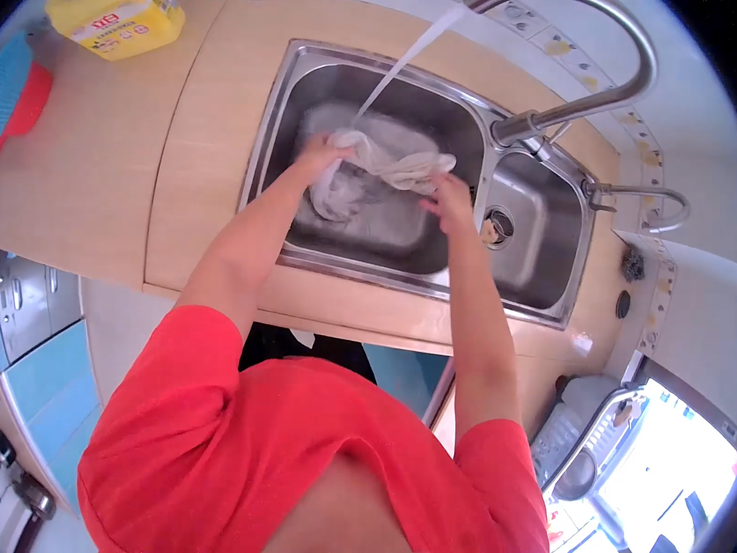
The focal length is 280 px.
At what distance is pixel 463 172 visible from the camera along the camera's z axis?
1.863 ft

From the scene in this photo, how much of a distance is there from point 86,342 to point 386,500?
1.80 meters

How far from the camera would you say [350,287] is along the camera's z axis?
43.3cm

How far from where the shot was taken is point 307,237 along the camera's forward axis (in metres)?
0.56

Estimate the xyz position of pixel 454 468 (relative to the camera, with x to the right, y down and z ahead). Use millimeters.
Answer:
(85, 175, 209)

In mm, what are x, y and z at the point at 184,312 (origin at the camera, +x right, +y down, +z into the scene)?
(-154, 29, 200)

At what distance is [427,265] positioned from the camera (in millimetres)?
600

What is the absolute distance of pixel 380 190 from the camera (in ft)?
1.89

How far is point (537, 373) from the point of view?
22.72 inches

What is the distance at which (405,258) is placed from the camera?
0.60 m

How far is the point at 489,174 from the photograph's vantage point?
450 mm

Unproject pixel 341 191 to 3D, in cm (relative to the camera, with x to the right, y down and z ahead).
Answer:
(-5.0, -16.8, 54.1)

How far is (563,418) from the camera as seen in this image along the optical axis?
481 millimetres
